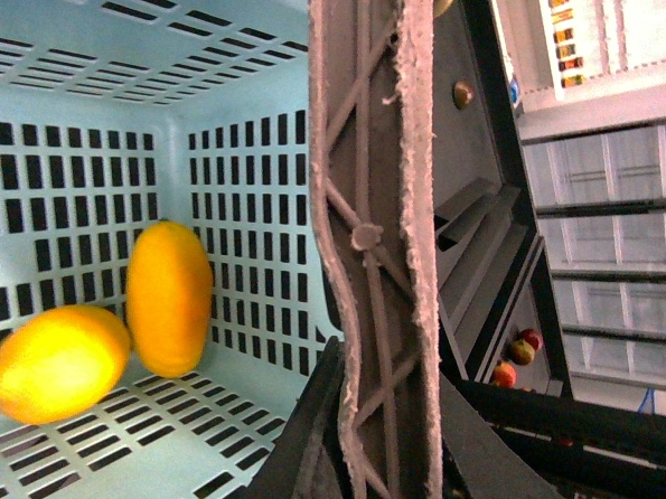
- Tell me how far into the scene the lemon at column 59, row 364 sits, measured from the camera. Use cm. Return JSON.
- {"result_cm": 26.2}
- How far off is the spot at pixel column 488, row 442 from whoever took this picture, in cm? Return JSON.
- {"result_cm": 6.9}
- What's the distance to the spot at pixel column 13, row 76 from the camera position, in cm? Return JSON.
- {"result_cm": 24.5}
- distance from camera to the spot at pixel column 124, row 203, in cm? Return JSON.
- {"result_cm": 33.2}
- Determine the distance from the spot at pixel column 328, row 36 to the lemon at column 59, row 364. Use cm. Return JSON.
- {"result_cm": 27.3}
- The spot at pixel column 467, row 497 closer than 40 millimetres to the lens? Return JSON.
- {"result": false}
